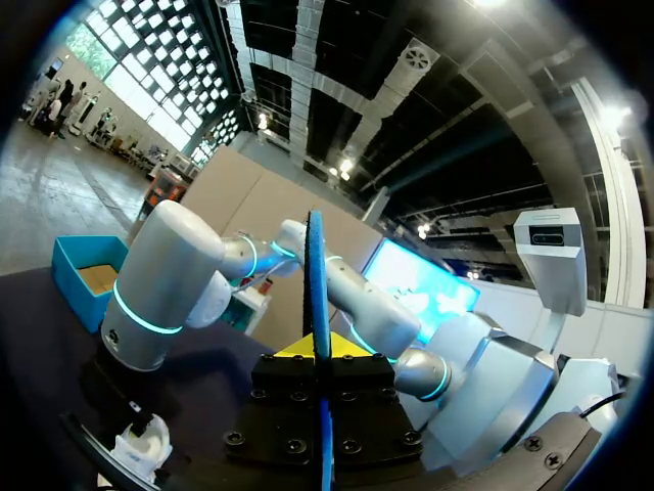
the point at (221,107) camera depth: 232.9 inches.
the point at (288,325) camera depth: 85.8 inches.
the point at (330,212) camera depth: 89.8 inches.
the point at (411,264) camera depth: 72.6 inches.
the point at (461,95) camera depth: 104.7 inches.
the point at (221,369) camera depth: 25.3 inches.
